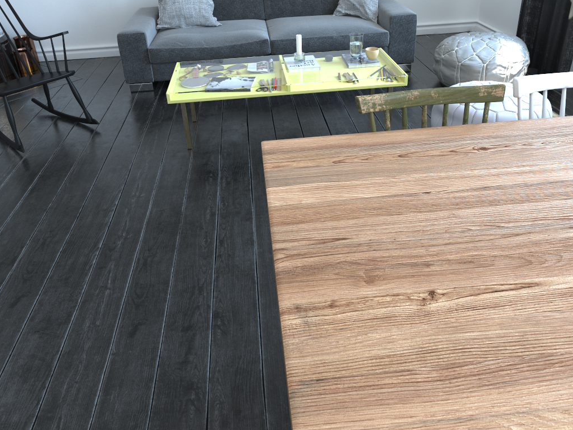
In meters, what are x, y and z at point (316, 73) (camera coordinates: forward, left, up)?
(11.72, -0.72, 3.42)

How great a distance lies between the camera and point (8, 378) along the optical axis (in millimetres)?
1709

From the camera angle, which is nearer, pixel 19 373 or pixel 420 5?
pixel 19 373

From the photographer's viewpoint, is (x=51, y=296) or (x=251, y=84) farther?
(x=251, y=84)

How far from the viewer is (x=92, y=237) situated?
7.65ft

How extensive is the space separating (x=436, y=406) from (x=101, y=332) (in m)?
1.43

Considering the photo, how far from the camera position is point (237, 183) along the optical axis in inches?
105

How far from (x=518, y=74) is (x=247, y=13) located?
2339mm

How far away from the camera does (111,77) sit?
430 centimetres

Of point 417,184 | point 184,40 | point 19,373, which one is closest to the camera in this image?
point 417,184

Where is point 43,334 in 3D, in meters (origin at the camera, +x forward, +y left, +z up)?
(1.86, 0.88, -0.43)

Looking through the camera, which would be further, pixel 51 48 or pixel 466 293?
pixel 51 48

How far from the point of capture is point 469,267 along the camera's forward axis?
3.21 feet

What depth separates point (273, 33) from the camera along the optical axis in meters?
3.93

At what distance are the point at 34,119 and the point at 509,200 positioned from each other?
343cm

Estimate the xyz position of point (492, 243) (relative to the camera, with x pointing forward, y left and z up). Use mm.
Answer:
(1034, -423, -57)

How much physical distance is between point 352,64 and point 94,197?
10169mm

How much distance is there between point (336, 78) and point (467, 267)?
437 inches

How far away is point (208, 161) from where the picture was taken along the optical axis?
2894 mm

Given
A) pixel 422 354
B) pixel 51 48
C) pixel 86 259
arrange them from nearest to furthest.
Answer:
pixel 422 354
pixel 86 259
pixel 51 48

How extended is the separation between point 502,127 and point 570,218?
1.52 ft

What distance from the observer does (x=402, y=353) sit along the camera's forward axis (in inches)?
32.2

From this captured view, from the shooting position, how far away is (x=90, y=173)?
2842 mm
